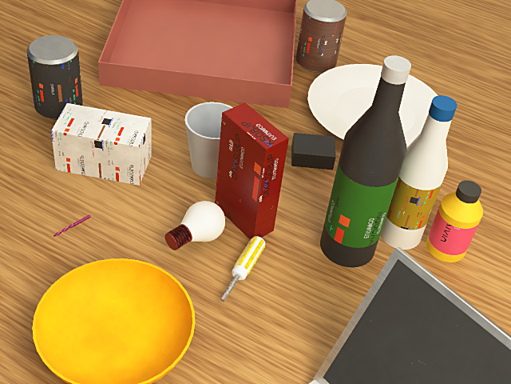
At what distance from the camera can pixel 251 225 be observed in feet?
3.235

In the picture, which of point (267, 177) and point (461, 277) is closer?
point (267, 177)

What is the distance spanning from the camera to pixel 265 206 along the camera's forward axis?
96.7cm

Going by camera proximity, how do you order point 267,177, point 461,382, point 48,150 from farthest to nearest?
point 48,150
point 267,177
point 461,382

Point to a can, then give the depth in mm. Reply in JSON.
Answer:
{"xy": [320, 35], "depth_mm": 1247}

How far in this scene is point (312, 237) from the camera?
40.21 inches

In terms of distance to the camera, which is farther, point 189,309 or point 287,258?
point 287,258

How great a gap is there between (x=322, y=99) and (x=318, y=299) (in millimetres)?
408

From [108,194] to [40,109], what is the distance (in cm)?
20.1

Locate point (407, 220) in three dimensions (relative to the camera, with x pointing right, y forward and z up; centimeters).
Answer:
(20.2, 98.2, -3.8)

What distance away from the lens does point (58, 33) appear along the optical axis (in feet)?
4.314

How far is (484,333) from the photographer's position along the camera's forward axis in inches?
28.46

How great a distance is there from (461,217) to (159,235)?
0.399m

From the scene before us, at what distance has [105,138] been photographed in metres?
1.013

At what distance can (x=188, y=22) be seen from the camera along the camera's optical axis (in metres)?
1.376

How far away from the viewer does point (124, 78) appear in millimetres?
1206

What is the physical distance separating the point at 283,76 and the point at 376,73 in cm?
16.4

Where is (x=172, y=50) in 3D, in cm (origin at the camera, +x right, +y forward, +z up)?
(-14.6, 130.5, 24.9)
